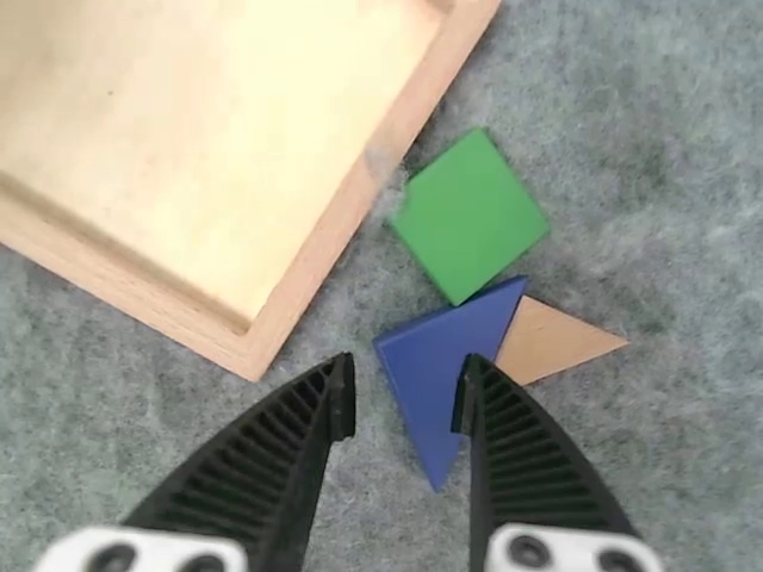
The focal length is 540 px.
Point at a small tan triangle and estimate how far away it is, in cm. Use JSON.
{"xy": [546, 342], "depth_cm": 15.6}
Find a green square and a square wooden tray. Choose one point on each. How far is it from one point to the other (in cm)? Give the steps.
Green square: at (467, 219), depth ≈ 15.1 cm
Square wooden tray: at (199, 151), depth ≈ 14.8 cm
Difference across the image ≈ 7.6 cm
Depth difference = 15.1 - 14.8 = 0.3 cm
Total distance = √(difference across the image² + depth difference²) = √(7.6² + 0.3²) = 7.6 cm
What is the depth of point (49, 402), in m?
0.152
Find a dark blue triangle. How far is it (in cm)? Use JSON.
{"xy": [422, 354], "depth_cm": 15.3}
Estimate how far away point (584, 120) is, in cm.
15.6
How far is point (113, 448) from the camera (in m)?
0.155
